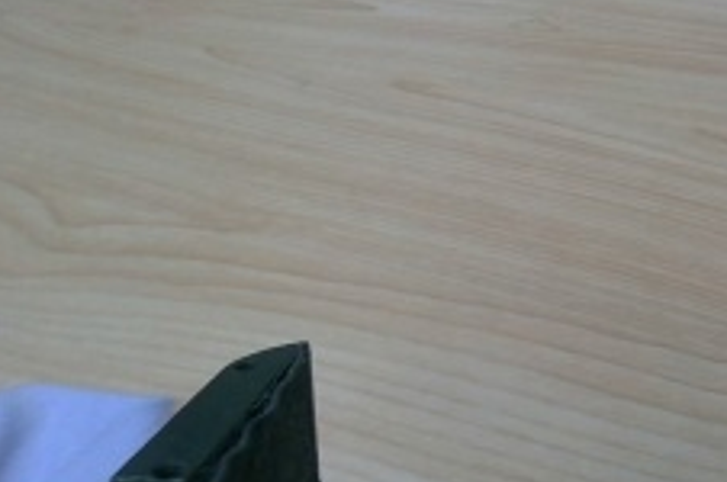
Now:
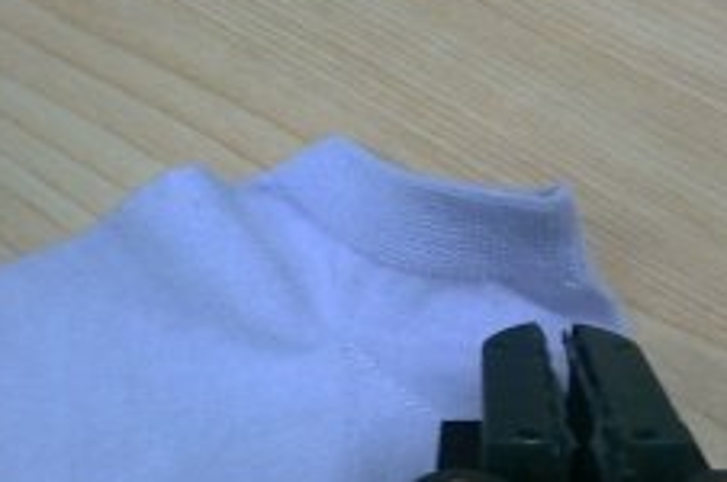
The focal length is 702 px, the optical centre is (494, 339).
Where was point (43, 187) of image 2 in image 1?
out of view
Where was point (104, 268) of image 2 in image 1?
out of view
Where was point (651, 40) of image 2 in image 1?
out of view
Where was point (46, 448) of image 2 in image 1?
out of view
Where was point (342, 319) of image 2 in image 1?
out of view
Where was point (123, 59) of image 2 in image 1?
out of view
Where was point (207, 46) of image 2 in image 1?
out of view
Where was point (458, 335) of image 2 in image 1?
out of view
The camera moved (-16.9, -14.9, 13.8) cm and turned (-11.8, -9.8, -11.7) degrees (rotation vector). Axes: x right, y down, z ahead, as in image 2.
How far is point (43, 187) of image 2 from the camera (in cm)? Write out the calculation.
In image 1: out of view, so can't triangulate
Depth: about 14.9 cm
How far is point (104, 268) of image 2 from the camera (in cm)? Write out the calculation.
In image 1: out of view, so can't triangulate
Depth: about 11.8 cm
